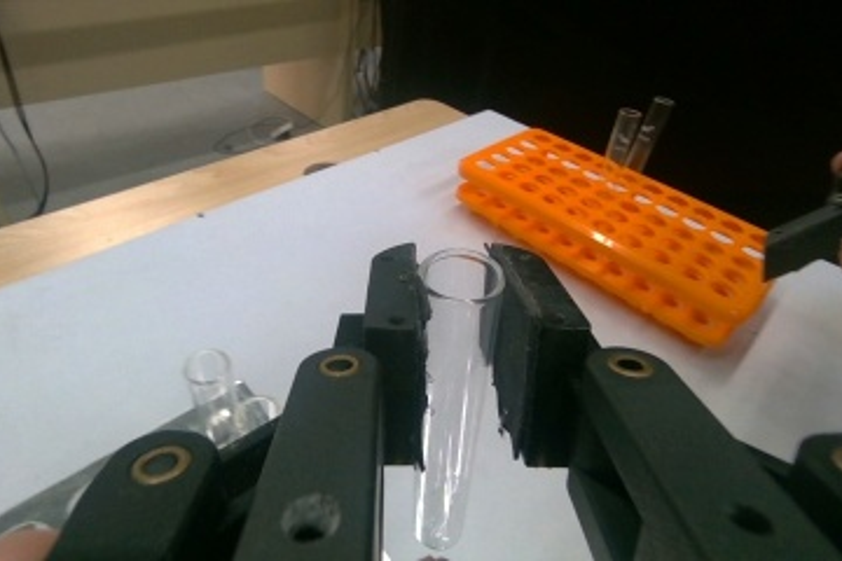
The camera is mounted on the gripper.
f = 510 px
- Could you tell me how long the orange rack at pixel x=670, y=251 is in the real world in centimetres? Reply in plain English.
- The longest visible dimension of the orange rack at pixel x=670, y=251 is 23.6 centimeters.
